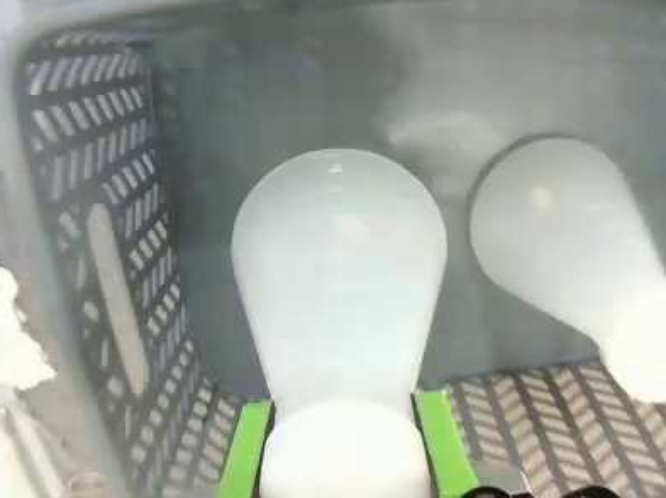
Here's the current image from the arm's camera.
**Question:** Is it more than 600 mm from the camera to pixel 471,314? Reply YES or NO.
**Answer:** NO

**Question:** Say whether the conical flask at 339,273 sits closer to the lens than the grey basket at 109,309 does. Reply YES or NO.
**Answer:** YES

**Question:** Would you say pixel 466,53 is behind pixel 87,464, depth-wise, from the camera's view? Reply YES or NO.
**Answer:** NO

